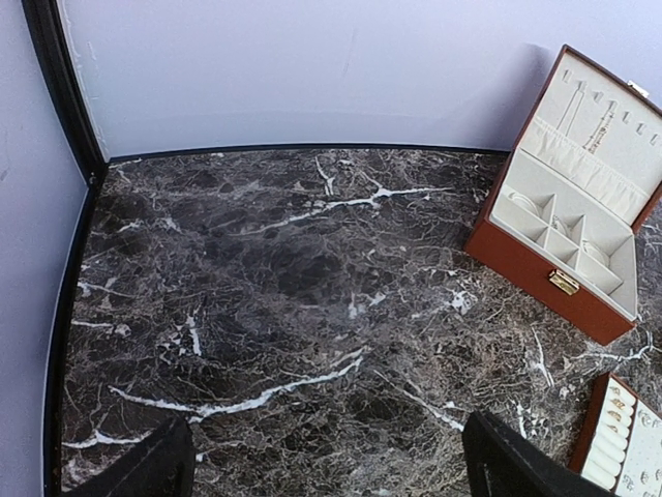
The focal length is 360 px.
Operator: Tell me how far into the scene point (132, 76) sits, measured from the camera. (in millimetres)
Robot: 353
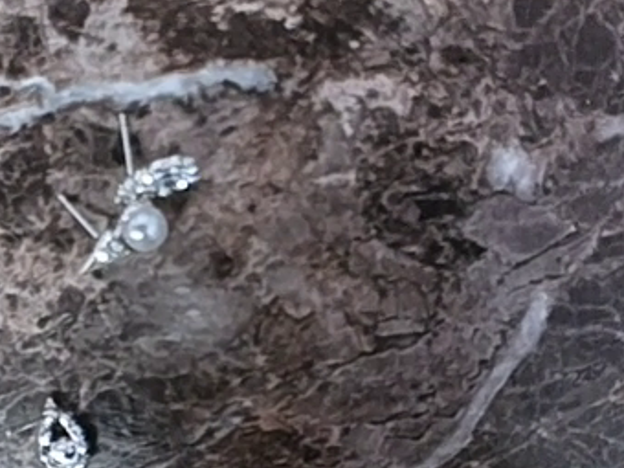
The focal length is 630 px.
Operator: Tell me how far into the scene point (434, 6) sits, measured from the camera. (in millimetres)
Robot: 93
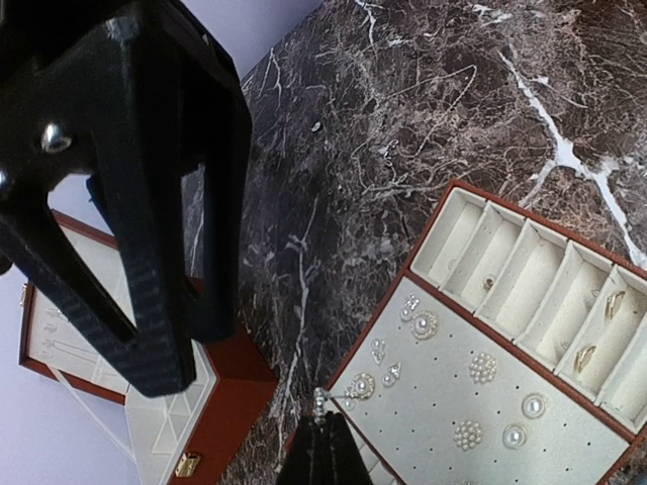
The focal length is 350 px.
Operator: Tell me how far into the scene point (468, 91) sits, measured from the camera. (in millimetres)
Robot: 215
